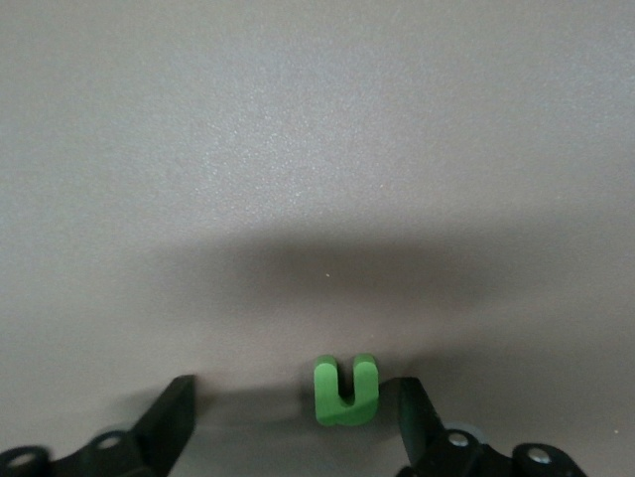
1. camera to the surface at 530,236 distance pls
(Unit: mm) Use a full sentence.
The estimated depth of the surface at 530,236 from the camera is 139 mm.
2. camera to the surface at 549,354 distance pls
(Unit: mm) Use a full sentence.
The estimated depth of the surface at 549,354 from the camera is 143 mm.
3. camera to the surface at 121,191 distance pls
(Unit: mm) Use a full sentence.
The estimated depth of the surface at 121,191 from the camera is 140 mm.
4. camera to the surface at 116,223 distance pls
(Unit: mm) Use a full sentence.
The estimated depth of the surface at 116,223 from the camera is 141 mm.
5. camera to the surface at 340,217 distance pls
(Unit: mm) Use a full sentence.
The estimated depth of the surface at 340,217 from the camera is 139 mm.
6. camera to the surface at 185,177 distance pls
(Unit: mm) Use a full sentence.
The estimated depth of the surface at 185,177 from the camera is 139 mm.
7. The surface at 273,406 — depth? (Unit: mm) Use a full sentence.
The estimated depth of the surface at 273,406 from the camera is 147 mm.
